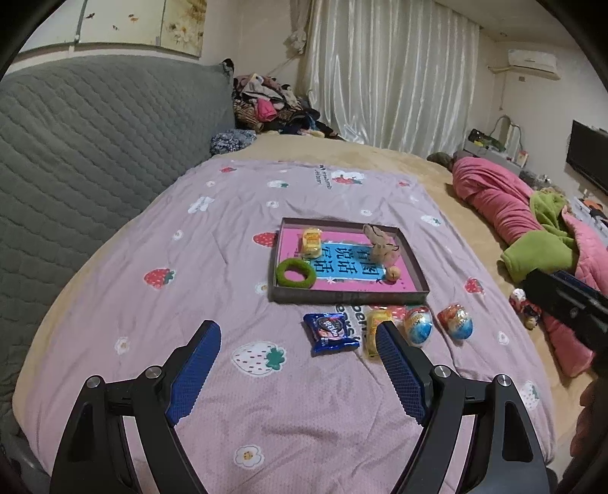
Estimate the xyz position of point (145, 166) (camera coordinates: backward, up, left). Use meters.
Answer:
(-0.645, 0.330, 0.543)

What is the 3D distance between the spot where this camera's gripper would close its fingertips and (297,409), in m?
0.200

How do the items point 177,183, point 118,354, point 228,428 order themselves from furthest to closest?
point 177,183 → point 118,354 → point 228,428

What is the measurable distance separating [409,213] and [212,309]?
2.083 feet

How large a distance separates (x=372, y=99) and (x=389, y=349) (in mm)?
2795

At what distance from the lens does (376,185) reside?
0.847 m

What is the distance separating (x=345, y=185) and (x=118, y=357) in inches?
32.63

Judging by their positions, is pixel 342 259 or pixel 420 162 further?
pixel 420 162

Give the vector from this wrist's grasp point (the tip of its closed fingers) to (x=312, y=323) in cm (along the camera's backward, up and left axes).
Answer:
(-22.6, -6.4, -1.8)

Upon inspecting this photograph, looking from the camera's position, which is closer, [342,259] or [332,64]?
[342,259]

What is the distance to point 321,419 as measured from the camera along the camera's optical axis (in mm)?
245

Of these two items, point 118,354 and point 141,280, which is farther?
point 141,280

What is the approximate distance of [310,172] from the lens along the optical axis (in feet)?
2.887

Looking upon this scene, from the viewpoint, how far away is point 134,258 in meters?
0.428

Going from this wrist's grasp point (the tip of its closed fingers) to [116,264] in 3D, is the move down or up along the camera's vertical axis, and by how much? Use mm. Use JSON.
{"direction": "up", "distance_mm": 25}

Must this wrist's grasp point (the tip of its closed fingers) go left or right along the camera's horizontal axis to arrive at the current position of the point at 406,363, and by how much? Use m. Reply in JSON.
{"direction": "right", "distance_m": 0.042}

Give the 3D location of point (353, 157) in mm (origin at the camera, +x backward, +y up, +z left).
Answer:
(-1208, 577, -296)

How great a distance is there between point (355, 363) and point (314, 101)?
259.7 centimetres

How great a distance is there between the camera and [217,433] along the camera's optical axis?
0.217 metres

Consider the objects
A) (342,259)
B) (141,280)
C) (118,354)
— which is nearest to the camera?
(118,354)

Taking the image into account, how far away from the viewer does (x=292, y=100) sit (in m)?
1.753

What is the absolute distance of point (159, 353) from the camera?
0.287 metres

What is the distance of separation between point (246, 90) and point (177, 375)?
2.188m

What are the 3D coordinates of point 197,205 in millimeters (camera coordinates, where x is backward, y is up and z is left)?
(-625, 161, 301)

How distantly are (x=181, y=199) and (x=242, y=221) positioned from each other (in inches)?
9.49

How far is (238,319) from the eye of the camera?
1.185 feet

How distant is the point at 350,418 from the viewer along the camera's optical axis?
0.804 ft
